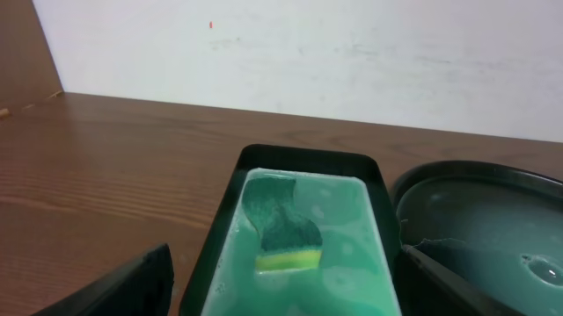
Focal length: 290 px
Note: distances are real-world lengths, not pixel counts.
Prompt: I'm wondering how far the point at (165, 62) is from the point at (303, 147). Roughly is fine.
Response: 335 mm

Prompt: Is the point at (477, 134) further away from the camera than the point at (438, 32)? True or false?
Response: true

Prompt: Which has the lower depth value, the point at (338, 226) or the point at (413, 75)?
Response: the point at (338, 226)

Prompt: The point at (303, 147) or the point at (367, 287): which one is nearer the camera?
Response: the point at (367, 287)

